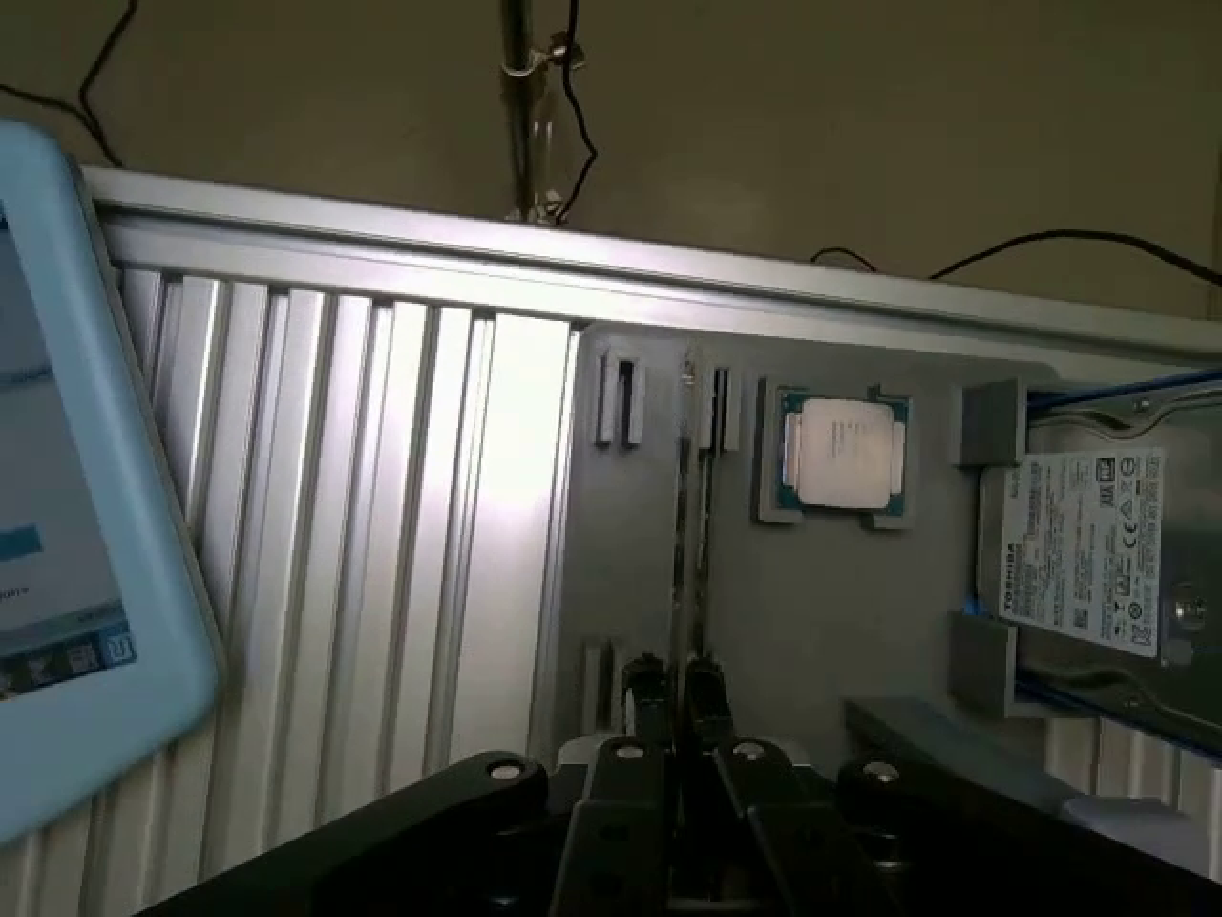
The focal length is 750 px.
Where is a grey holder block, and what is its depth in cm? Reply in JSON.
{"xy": [990, 438], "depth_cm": 28.7}
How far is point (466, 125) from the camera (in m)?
1.16
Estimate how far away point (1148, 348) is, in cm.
33.0
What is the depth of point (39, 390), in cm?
24.2
